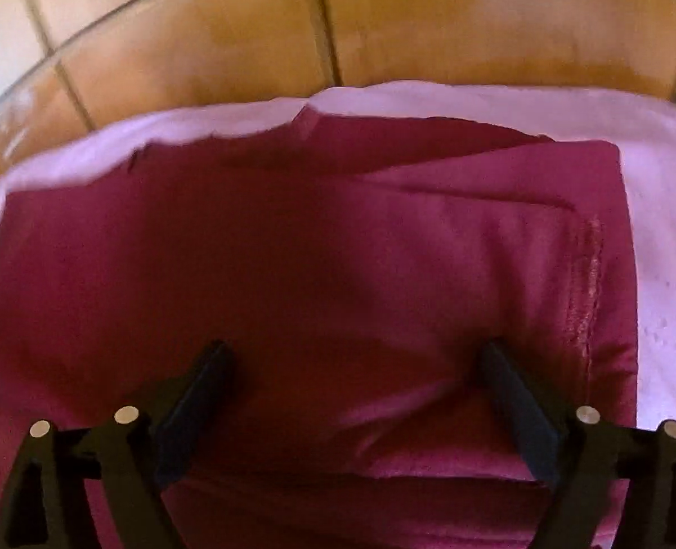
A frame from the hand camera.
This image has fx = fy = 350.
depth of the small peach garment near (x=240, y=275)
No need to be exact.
I don't see the small peach garment anywhere in the frame.

Taking 19 centimetres as the threshold, is the spot at pixel (x=513, y=73) beyond it from the camera? Return a boolean.
true

At which pixel can you see the dark red knit garment, and how far away, in cm?
(x=299, y=271), 13 centimetres

